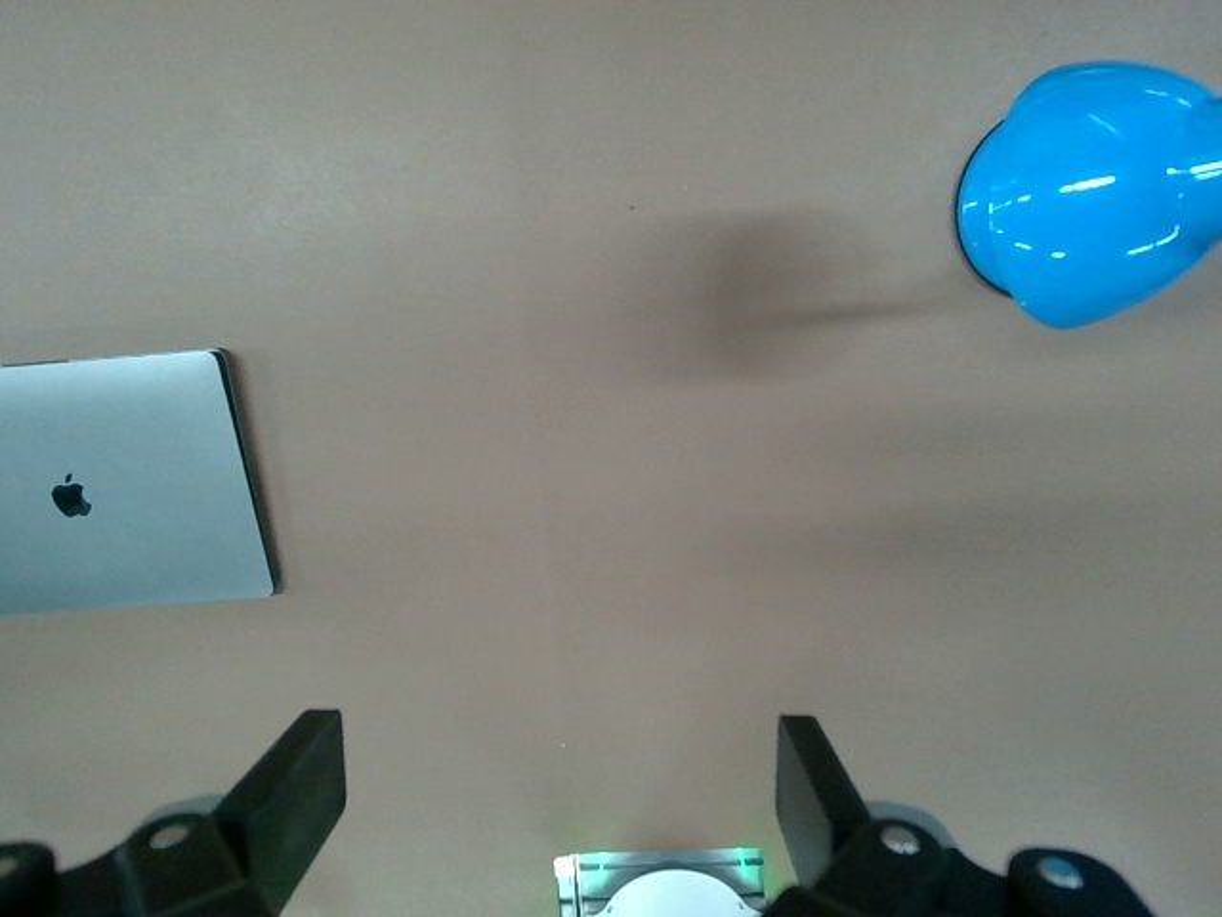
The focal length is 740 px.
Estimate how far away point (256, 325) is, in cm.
57.8
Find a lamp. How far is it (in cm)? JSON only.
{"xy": [1098, 190], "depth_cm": 30.4}
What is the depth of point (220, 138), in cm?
54.5
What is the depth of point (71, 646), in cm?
65.1
